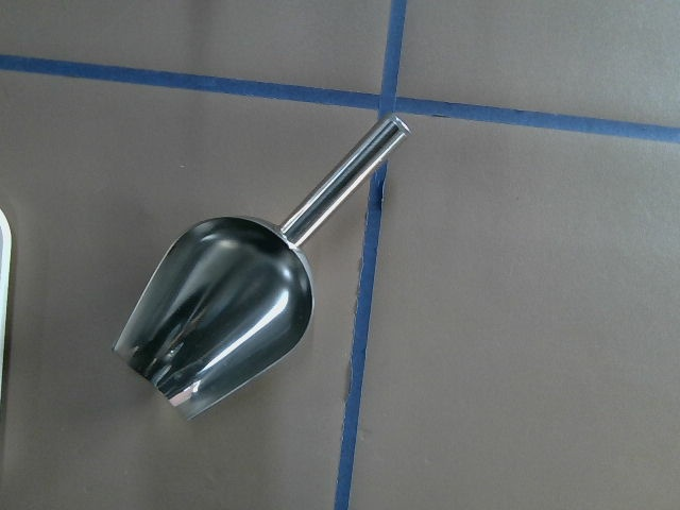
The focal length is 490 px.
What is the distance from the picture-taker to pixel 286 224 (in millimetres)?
294

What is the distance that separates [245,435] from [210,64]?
0.257 metres

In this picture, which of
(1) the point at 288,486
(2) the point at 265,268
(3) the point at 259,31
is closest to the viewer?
(2) the point at 265,268

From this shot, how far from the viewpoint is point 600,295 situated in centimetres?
34.2

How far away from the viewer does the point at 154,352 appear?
1.051 ft

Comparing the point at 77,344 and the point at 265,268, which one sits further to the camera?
the point at 77,344

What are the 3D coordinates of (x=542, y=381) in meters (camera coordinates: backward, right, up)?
(-0.346, 0.142, -0.091)

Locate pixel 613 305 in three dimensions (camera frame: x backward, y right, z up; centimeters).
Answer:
(-34.2, 19.0, -3.6)

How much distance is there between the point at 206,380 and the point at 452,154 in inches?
8.78

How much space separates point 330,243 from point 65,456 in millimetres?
242

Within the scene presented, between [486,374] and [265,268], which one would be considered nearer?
[265,268]

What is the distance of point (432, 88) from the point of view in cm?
33.1

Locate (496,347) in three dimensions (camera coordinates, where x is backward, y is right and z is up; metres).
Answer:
(-0.344, 0.109, -0.066)

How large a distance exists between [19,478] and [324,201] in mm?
298

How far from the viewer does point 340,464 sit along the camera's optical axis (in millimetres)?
350

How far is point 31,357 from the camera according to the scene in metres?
0.343

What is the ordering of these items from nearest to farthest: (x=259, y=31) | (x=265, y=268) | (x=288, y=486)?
1. (x=265, y=268)
2. (x=259, y=31)
3. (x=288, y=486)

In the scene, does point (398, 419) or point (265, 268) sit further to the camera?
point (398, 419)

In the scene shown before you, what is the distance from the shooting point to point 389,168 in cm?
33.5

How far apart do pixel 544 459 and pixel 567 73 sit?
0.269 meters

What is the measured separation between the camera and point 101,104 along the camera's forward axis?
0.330 meters

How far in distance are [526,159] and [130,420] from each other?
12.98 inches

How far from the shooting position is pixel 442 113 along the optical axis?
0.332m
